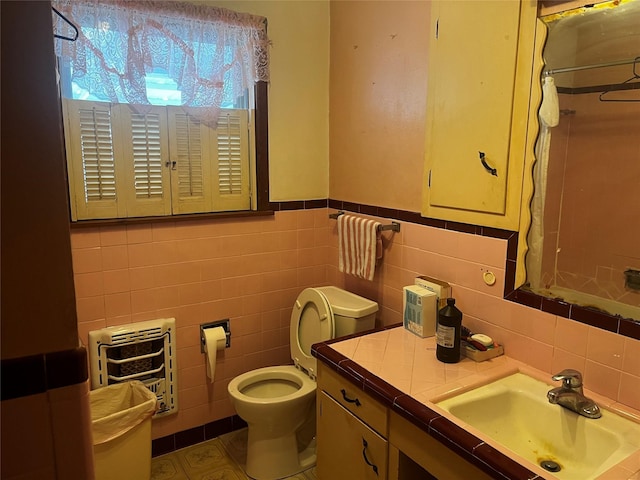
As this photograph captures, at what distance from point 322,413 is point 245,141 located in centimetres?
142

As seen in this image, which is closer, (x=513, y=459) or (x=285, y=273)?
(x=513, y=459)

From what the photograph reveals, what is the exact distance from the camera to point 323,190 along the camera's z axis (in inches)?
110

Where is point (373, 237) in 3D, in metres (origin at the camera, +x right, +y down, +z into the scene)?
(0.26, -0.01, 2.32)

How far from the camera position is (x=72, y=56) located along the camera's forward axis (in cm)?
198

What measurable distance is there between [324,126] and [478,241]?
4.03ft

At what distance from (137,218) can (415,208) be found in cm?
132

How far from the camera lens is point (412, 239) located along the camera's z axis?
2.22 meters

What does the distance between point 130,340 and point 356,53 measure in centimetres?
183

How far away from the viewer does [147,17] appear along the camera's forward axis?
83.6 inches

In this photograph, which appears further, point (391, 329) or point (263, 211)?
point (263, 211)

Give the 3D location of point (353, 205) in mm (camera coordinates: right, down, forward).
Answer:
(184, -189, 2602)

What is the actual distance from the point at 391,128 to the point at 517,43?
724 millimetres

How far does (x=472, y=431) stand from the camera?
1.31 meters

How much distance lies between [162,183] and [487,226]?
1.52 meters

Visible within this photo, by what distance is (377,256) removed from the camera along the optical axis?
2.40m

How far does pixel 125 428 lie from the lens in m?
2.02

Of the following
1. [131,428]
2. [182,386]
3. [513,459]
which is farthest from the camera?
[182,386]

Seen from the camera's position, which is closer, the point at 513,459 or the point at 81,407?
the point at 81,407

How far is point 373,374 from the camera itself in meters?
1.65

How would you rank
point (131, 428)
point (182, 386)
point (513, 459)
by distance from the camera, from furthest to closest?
point (182, 386) > point (131, 428) > point (513, 459)

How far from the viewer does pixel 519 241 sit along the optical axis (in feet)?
5.68

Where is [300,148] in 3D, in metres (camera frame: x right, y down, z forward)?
(-0.11, -0.52, 2.67)
